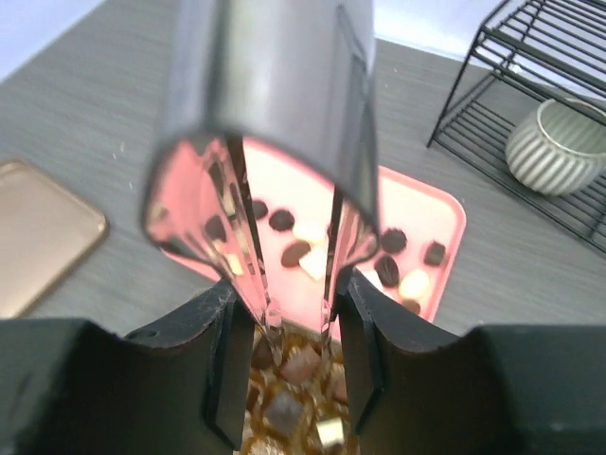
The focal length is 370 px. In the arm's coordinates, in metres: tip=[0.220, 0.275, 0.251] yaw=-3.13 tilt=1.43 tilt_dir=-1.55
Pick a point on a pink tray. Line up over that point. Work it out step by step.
Pink tray: at (426, 212)
Spot straight below the gripper: (305, 374)
Offset right in the image ≈ 0.142 m
Offset up in the image ≈ 0.183 m
Image right, in the arm's axes = (cos(yaw), sin(yaw)) = (cos(-3.13), sin(-3.13)) = (-1.000, -0.012)
Image up, in the arm's axes = (-sin(yaw), cos(yaw)) = (0.012, -1.000)
Move = offset right * image right + offset up * image up = 0.142 * (-1.000, -0.012) + 0.183 * (0.012, -1.000) = (-0.140, -0.185) m
Target = tip + move = (0.220, 0.275) + (-0.140, -0.185) = (0.080, 0.090) m
Length of the move = sqrt((-0.140)^2 + (-0.185)^2) = 0.232 m
Already lined up (within 0.02 m)? 0.232 >= 0.02, so no
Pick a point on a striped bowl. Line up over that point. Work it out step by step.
Striped bowl: at (556, 149)
Spot straight below the gripper: (305, 374)
Offset right in the image ≈ 0.259 m
Offset up in the image ≈ 0.208 m
Image right, in the arm's axes = (cos(yaw), sin(yaw)) = (cos(-3.13), sin(-3.13)) = (-1.000, -0.012)
Image up, in the arm's axes = (-sin(yaw), cos(yaw)) = (0.012, -1.000)
Move = offset right * image right + offset up * image up = 0.259 * (-1.000, -0.012) + 0.208 * (0.012, -1.000) = (-0.257, -0.211) m
Target = tip + move = (0.220, 0.275) + (-0.257, -0.211) = (-0.037, 0.064) m
Length of the move = sqrt((-0.257)^2 + (-0.211)^2) = 0.333 m
Already lined up (within 0.02 m)? 0.333 >= 0.02, so no
